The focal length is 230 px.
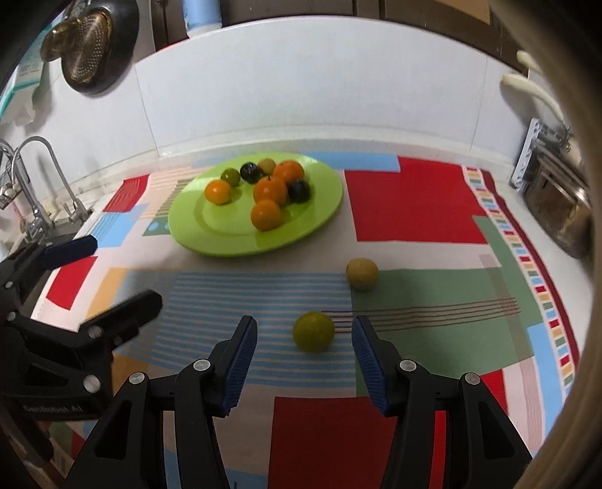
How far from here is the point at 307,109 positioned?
298 millimetres

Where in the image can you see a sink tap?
(61, 171)

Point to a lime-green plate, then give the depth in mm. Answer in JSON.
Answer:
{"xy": [226, 233], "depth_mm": 237}

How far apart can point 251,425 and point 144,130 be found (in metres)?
0.47

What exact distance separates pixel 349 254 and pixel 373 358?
14.2 cm

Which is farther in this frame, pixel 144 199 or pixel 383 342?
pixel 144 199

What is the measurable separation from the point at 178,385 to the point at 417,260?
216 mm

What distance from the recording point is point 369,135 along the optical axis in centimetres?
31.7

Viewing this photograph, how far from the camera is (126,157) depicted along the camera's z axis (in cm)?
33.8

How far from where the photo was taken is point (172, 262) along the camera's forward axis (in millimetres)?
221

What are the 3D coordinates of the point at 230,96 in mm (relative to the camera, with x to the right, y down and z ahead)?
(-114, -248, 278)

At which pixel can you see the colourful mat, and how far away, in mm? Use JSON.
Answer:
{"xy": [414, 200], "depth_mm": 273}

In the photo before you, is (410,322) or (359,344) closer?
(359,344)

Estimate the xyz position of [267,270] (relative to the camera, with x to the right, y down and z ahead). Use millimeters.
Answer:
(-34, 11, 209)

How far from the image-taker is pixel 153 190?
0.34 m

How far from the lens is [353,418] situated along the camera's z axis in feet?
0.40

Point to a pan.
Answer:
(90, 52)

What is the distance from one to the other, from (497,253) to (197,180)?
1.364 ft

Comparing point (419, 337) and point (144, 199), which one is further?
point (144, 199)

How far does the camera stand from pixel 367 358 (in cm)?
8.9

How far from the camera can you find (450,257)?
0.682 ft
